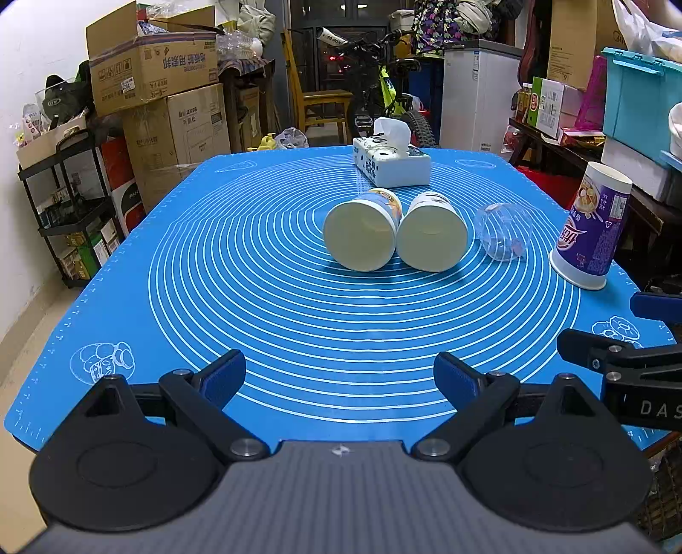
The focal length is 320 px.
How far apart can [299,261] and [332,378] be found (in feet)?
0.465

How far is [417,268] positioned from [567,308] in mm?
156

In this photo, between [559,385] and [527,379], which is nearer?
[559,385]

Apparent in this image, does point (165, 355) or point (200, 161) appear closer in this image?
point (165, 355)

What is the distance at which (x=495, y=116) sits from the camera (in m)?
1.260

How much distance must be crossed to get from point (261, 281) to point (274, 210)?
15.2cm

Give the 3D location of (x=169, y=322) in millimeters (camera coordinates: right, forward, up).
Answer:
(-152, 250, -38)

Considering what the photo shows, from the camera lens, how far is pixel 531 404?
0.274 ft

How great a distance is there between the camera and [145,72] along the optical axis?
2.156 feet

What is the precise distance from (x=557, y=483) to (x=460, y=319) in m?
0.216

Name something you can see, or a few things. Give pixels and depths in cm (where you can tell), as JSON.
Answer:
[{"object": "purple paper cup", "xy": [592, 230], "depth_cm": 24.3}, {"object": "blue silicone mat", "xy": [212, 277], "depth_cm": 30.1}, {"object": "tissue box", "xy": [392, 164], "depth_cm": 43.7}, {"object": "clear plastic cup", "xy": [503, 232]}]

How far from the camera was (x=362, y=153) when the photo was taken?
490mm

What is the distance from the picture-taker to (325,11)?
7.382 ft

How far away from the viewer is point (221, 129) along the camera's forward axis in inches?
45.21

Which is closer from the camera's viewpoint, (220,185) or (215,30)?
(220,185)

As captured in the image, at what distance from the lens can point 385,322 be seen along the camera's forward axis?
0.249m

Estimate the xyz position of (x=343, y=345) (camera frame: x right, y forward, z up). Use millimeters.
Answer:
(1, 232, -49)

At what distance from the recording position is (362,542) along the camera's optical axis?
36 millimetres
